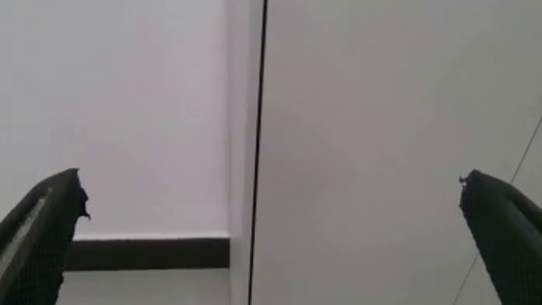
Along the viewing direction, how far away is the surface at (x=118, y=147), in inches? 31.5 inches
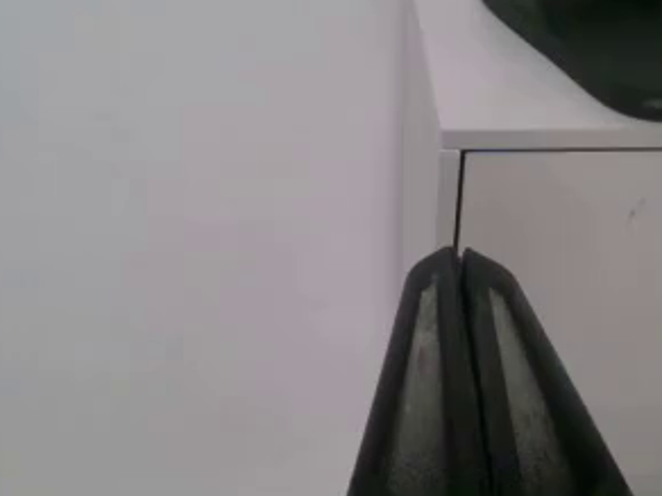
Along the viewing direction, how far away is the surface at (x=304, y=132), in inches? 27.2 inches
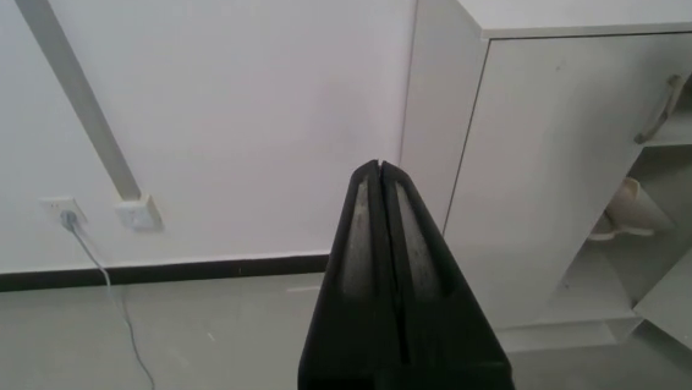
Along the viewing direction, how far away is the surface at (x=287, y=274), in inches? 45.1 inches
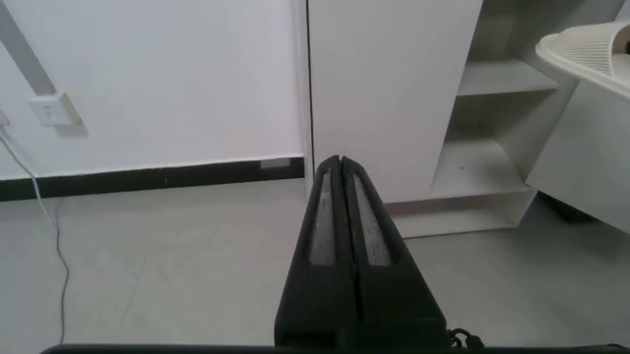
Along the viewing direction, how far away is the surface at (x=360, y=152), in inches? 25.4 inches
